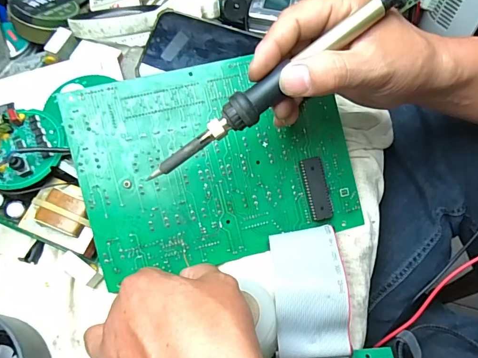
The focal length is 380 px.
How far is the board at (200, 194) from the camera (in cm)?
30.7
